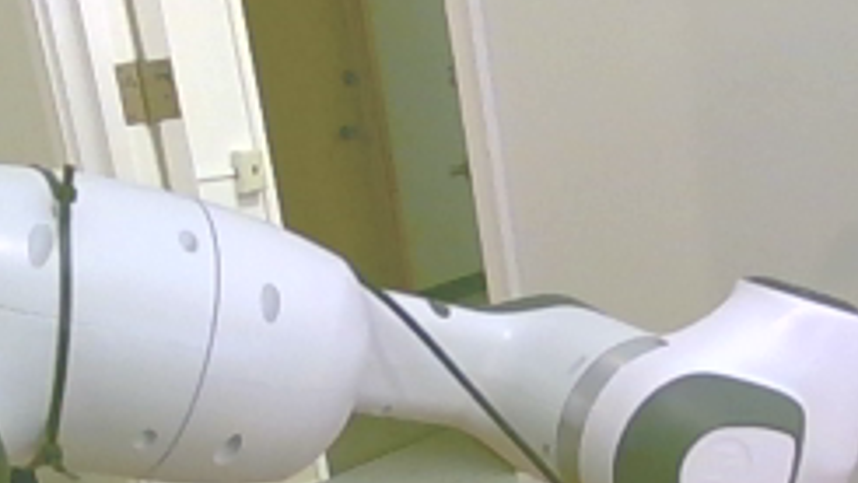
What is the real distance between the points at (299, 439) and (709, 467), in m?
0.20
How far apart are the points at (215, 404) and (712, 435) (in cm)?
24.0
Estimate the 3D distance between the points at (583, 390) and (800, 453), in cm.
11.0
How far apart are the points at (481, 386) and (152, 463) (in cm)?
23.3
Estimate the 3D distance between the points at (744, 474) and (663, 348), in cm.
7.2
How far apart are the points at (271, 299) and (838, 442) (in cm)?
31.9
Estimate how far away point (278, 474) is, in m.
0.54
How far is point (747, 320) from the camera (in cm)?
68.1
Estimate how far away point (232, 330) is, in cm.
48.9
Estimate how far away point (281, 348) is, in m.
0.50
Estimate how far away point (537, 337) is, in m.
0.71
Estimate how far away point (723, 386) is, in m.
0.65
